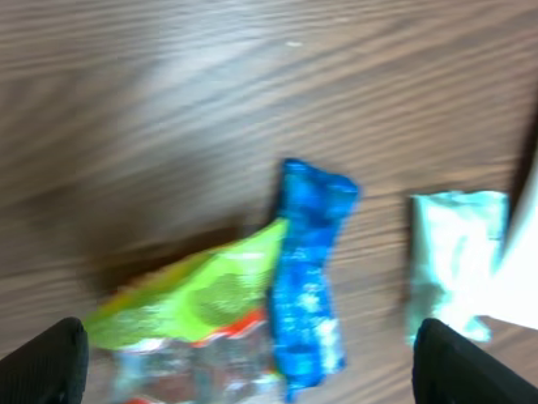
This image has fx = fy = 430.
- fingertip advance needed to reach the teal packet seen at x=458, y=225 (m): 0.200
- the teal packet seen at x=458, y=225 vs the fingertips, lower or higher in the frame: higher
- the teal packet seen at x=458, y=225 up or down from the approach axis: down
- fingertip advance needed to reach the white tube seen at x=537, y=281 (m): 0.207
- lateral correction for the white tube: right
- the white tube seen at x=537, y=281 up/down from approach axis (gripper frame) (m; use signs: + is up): -0.145
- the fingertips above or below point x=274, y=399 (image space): above
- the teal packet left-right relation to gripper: right
